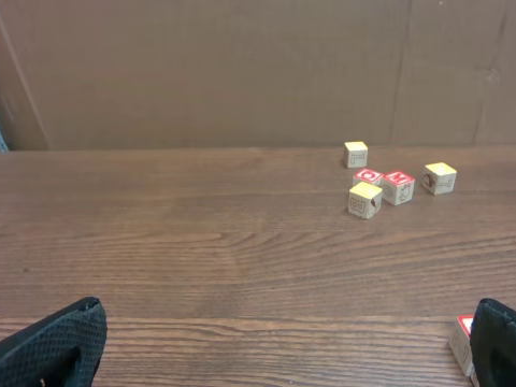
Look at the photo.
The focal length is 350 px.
1. How far do the fingertips need to slide left or right to match up with the pale block @ (396, 182)?
right by 13.9 cm
2. If we only count the gripper's forward direction, how far is the pale block @ (396, 182) from the fingertips?
32.7 cm
